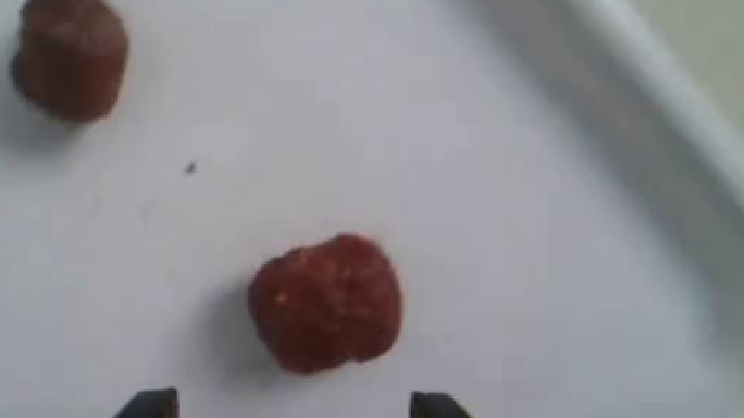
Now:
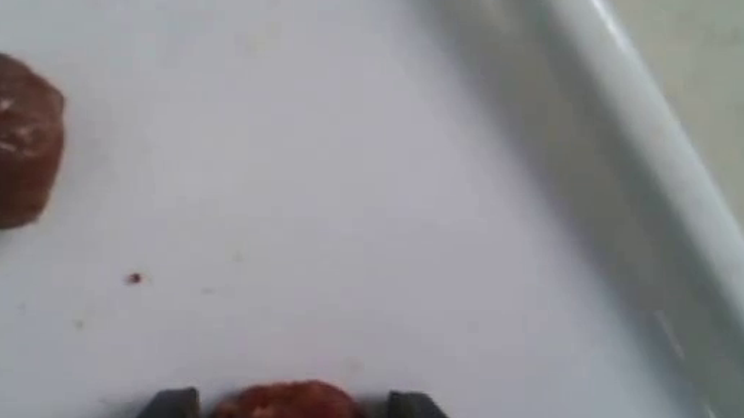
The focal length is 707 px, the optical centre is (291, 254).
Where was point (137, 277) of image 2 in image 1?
[192, 166]
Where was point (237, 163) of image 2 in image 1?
[262, 63]
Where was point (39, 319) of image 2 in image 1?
[111, 214]
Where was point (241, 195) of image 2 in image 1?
[268, 89]
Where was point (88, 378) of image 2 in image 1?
[154, 263]
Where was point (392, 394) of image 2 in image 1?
on the gripper
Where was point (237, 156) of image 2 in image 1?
[261, 56]
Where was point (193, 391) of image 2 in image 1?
on the gripper
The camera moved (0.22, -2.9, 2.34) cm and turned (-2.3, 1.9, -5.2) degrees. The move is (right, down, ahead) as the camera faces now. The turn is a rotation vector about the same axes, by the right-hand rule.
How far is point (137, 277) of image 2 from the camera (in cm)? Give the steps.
Same point in image 1: (192, 166)
Lens distortion: small
With the camera's turn undone = (192, 166) rotated by (2.3, -1.9, 5.2) degrees = (177, 127)
Shift in y = 127 - 277 = -150 px
Pixels from centre = 127 - 254 = -127 px
Depth = (focal length * move down - pixels from centre * move ahead) / shift = (707 * (-2.9) - (-127) * 2.34) / (-150) = (-2050.3 - (-297.18)) / (-150) = -1753.12 / (-150) = 11.7 cm
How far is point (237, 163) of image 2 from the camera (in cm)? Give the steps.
Same point in image 1: (262, 63)
Lens distortion: small
With the camera's turn undone = (262, 63) rotated by (2.3, -1.9, 5.2) degrees = (257, 29)
Shift in y = 29 - 163 = -134 px
Pixels from centre = 29 - 254 = -225 px
Depth = (focal length * move down - pixels from centre * move ahead) / shift = (707 * (-2.9) - (-225) * 2.34) / (-134) = (-2050.3 - (-526.5)) / (-134) = -1523.8 / (-134) = 11.4 cm
